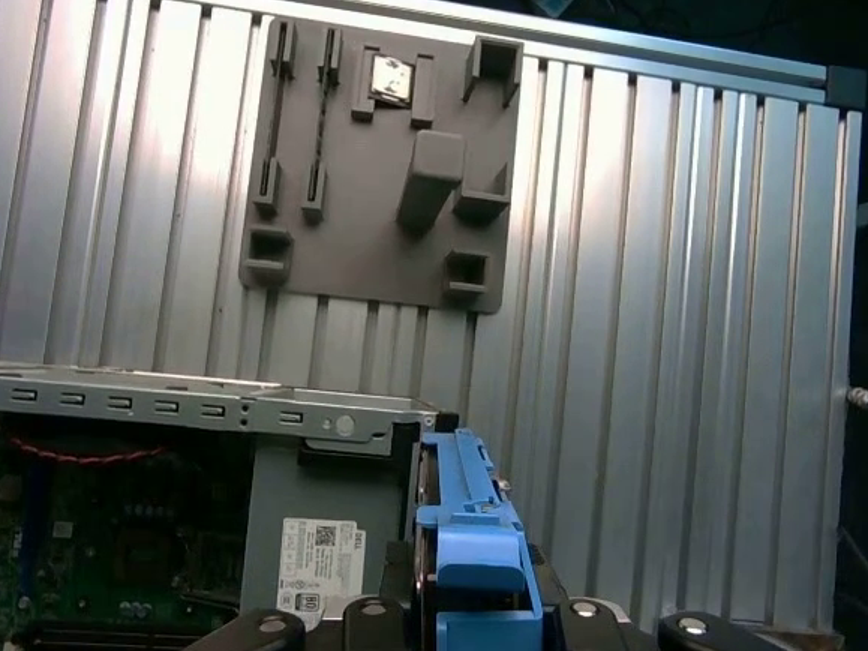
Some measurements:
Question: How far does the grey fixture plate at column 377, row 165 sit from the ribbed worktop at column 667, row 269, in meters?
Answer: 0.258 m

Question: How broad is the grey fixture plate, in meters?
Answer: 0.200 m

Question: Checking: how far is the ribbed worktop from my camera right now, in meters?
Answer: 0.500 m

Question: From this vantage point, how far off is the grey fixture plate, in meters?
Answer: 0.469 m

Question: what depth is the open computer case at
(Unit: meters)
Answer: 0.285 m

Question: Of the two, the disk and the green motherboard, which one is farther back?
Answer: The green motherboard

